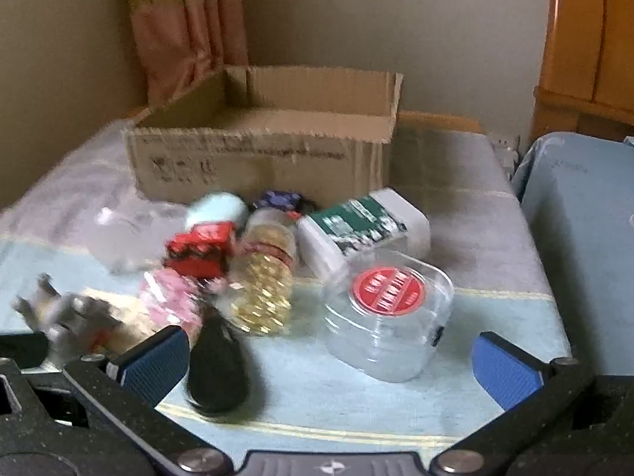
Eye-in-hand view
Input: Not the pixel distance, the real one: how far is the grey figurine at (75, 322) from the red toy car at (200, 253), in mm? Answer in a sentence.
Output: The grey figurine at (75, 322) and the red toy car at (200, 253) are 106 millimeters apart.
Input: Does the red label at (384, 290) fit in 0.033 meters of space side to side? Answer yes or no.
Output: no
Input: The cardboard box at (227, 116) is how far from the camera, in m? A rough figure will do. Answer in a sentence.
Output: The estimated depth of the cardboard box at (227, 116) from the camera is 0.57 meters.
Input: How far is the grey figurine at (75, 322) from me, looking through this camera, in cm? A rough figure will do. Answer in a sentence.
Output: Seen from the camera, the grey figurine at (75, 322) lies at a depth of 25 centimeters.
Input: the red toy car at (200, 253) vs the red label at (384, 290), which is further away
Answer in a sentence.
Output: Checking the red toy car at (200, 253) against the red label at (384, 290), the farther from the camera turns out to be the red toy car.
